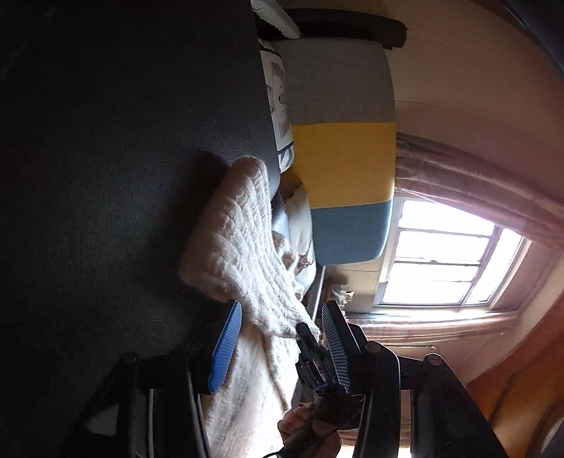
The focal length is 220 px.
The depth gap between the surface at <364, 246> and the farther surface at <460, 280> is 12.7 in.
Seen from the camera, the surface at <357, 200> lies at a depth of 36.2 in.
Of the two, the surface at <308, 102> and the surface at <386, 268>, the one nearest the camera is the surface at <308, 102>.
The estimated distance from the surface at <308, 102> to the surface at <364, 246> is 30.0 in.
